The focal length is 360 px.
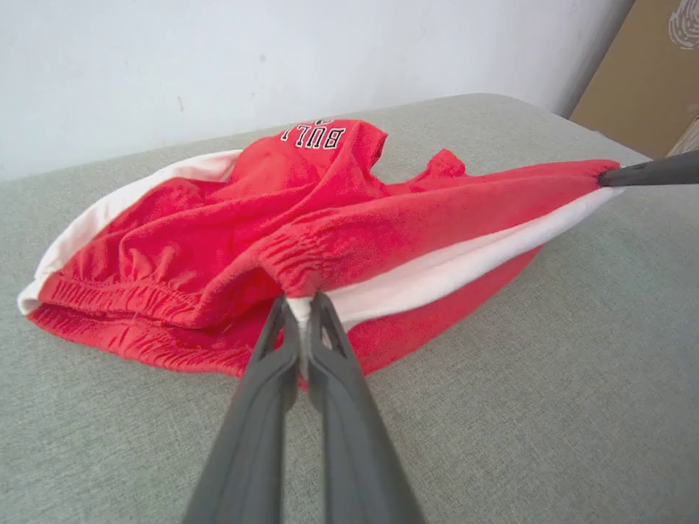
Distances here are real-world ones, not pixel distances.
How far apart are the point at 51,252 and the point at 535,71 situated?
3.294ft

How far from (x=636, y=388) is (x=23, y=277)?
1.248 feet

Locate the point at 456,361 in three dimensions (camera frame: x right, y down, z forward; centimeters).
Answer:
(6.0, 5.7, 21.1)

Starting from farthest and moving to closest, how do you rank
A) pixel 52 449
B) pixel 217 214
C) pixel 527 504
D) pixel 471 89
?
pixel 471 89
pixel 217 214
pixel 527 504
pixel 52 449

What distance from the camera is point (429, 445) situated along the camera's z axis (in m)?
0.180

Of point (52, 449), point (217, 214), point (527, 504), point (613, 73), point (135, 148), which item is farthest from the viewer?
point (613, 73)

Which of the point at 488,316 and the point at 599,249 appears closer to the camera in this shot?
the point at 488,316

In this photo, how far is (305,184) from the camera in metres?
0.255

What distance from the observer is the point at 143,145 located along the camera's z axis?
1.533ft

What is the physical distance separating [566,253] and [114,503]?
0.320 m

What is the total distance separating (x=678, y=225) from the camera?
0.334 metres

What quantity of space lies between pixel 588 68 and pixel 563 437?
1.123 meters

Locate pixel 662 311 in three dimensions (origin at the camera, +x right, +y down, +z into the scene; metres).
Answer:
(0.220, 0.035, 0.266)

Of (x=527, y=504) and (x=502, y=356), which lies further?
(x=502, y=356)

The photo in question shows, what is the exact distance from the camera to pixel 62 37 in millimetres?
344

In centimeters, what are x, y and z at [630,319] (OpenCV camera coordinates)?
(19.0, 3.9, 25.7)

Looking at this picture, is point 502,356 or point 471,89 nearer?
point 502,356

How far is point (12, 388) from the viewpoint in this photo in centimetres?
15.8

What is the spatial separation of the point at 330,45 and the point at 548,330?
0.495m

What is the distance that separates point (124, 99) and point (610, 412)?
1.831 ft

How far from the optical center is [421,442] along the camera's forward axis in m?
0.180

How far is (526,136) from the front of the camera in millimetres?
413

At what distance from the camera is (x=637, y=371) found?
0.230m
